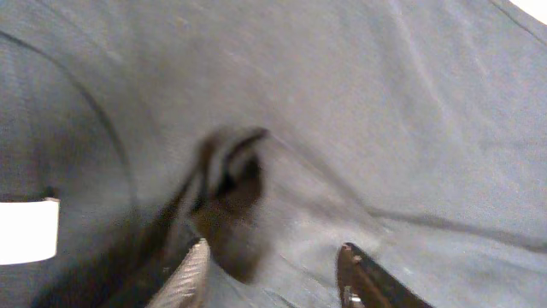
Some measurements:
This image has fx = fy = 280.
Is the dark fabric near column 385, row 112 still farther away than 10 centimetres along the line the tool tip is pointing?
Yep.
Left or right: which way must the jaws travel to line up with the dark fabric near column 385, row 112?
Right.
